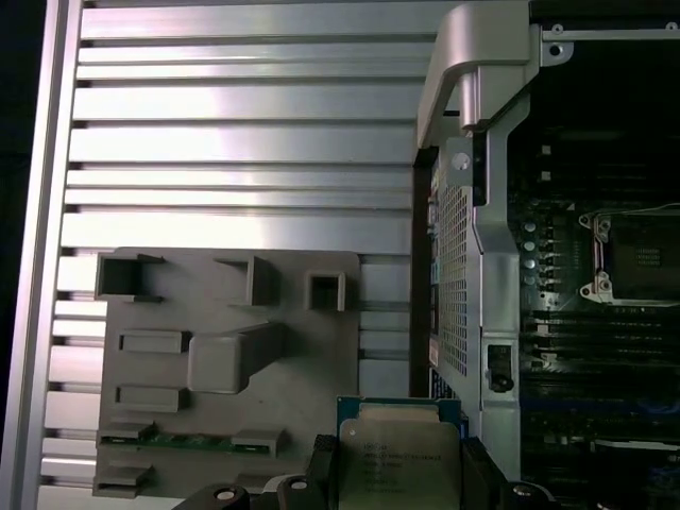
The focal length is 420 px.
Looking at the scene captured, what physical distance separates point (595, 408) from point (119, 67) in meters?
0.494

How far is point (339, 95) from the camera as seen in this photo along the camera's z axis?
1.199ft

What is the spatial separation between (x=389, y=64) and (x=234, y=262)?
0.711 feet

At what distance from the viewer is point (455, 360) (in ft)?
0.761

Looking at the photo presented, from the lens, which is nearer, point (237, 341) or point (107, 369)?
point (237, 341)

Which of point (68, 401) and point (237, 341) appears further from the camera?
point (68, 401)

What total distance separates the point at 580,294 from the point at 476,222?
0.574 ft

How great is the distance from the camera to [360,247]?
354 millimetres

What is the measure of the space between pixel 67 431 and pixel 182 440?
0.376 ft

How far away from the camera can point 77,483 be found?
1.165 feet

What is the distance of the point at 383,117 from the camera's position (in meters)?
0.361

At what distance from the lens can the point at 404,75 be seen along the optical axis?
36.2 centimetres

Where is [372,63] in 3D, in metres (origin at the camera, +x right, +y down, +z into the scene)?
(0.028, -0.172, 0.366)

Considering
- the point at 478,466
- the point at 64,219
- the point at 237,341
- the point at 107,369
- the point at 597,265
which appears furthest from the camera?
the point at 64,219

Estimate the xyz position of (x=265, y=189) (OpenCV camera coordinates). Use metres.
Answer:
(-0.065, -0.061, 0.365)

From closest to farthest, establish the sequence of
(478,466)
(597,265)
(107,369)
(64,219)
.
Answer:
(478,466) → (597,265) → (107,369) → (64,219)

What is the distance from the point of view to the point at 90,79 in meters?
0.389

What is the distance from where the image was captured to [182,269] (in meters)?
0.358

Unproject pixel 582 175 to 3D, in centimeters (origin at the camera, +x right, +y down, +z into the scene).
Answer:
(19.0, -6.6, 32.5)

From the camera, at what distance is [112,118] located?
38.2 centimetres

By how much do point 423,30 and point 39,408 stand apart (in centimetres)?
47.0

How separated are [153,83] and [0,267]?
115.0 centimetres
